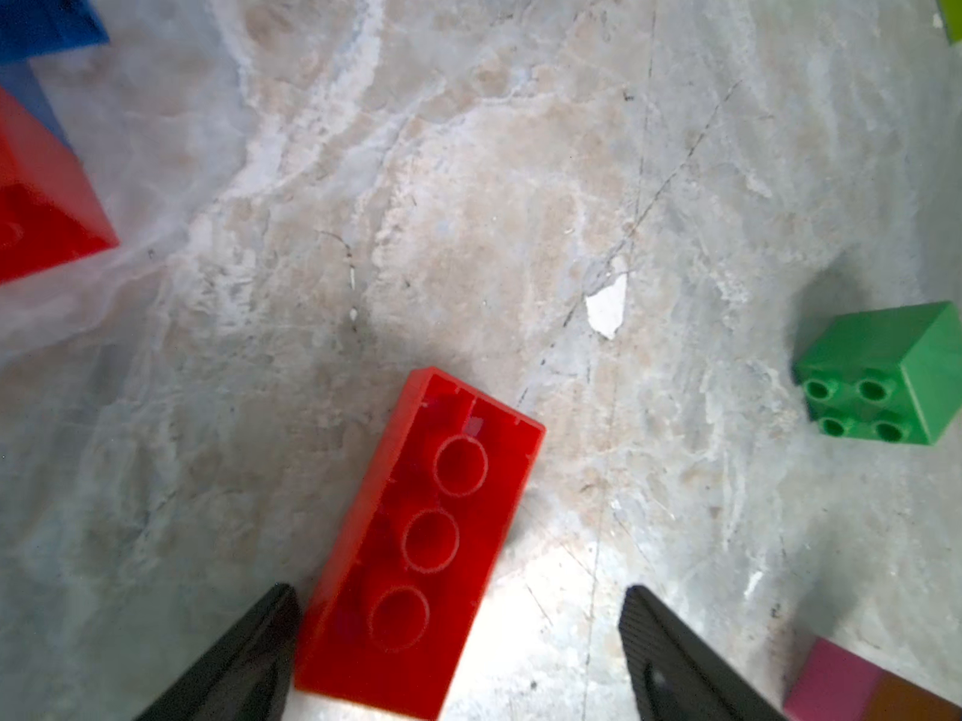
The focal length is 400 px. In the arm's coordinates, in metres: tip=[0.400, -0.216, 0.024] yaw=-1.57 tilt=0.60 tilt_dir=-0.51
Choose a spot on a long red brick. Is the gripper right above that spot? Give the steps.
Long red brick: pixel (426, 536)
Going straight down, the gripper lands at: (460, 596)
Offset right in the picture ~ -0.009 m
Offset up in the picture ~ 0.016 m
Picture right, in the arm's axes = (cos(yaw), sin(yaw)) = (cos(-1.57), sin(-1.57)) = (0.001, -1.000)
Picture up, in the arm's axes = (-sin(yaw), cos(yaw)) = (1.000, 0.001)
Move = offset right * picture right + offset up * picture up = -0.009 * (0.001, -1.000) + 0.016 * (1.000, 0.001) = (0.016, 0.009) m
New position = tip + move = (0.400, -0.216) + (0.016, 0.009) = (0.416, -0.207) m
Distance to move = sqrt(0.016**2 + 0.009**2) = 0.018 m
Lined up (within 0.02 m)? 0.018 < 0.02, so yes
